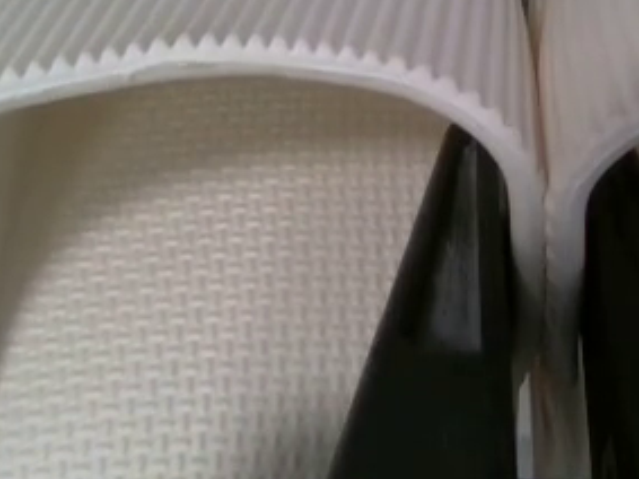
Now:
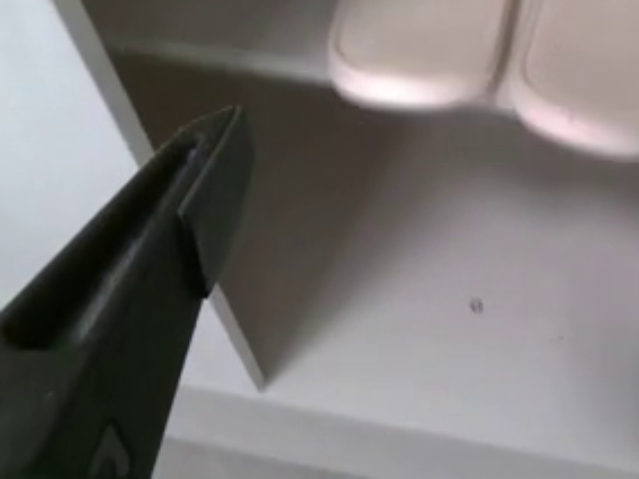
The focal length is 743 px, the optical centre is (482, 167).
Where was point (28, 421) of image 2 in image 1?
on the gripper
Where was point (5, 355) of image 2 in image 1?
on the gripper
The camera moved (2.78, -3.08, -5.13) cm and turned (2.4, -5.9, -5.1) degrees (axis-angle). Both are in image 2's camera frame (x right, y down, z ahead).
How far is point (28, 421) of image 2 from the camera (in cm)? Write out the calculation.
Match in image 1: it moves with the camera, so can't triangulate
Depth: about 6.9 cm
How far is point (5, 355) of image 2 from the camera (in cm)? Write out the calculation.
Match in image 1: it moves with the camera, so can't triangulate
Depth: about 7.5 cm
